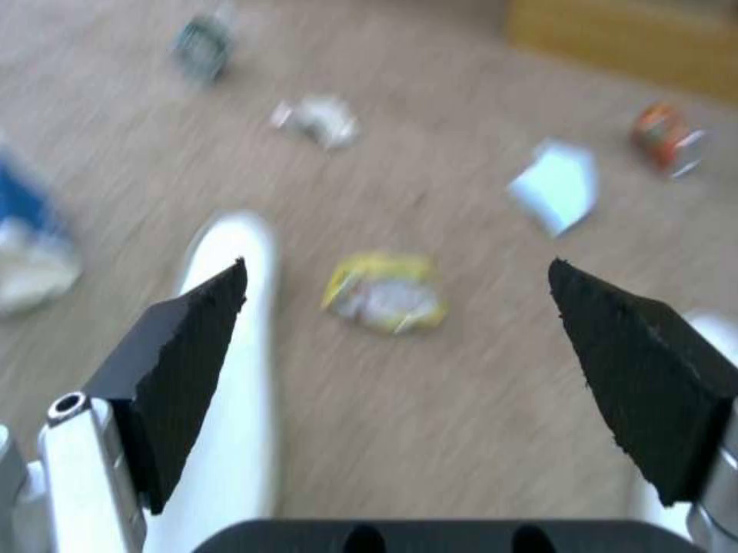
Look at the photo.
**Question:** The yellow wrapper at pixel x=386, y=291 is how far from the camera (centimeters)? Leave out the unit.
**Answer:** 36.3

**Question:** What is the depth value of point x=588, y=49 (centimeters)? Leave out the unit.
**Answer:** 76.1

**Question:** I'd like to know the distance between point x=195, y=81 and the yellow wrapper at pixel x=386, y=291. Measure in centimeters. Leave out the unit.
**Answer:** 46.2

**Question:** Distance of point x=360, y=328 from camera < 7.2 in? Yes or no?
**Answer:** No

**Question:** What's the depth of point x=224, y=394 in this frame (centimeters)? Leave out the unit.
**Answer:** 27.5

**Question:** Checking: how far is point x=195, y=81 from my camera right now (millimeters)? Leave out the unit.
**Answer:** 604

